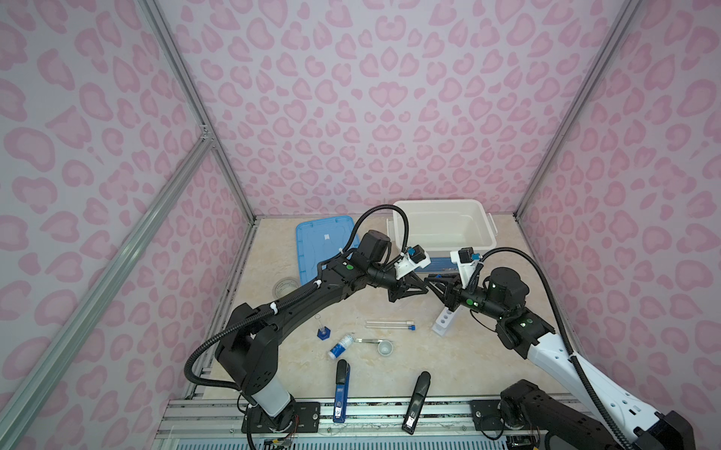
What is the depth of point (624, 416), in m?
0.416
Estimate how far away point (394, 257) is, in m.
0.652
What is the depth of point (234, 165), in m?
1.062
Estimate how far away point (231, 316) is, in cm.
46.2
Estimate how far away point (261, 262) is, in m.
1.079
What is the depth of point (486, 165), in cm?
108.0
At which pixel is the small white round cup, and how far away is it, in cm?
(385, 348), 85.6 cm
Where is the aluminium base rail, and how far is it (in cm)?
(450, 419), 74.9 cm
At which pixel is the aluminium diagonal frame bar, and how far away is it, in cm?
(204, 145), 89.1 cm
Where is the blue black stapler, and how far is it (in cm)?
(342, 379), 76.6 cm
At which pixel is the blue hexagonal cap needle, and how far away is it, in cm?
(323, 333), 89.2 cm
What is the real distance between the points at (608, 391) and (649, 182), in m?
0.561
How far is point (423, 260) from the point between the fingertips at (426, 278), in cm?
9.0
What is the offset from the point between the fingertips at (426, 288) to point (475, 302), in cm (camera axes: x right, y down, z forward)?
9.3, 1.3, -9.9
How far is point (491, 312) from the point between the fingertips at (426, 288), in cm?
17.1
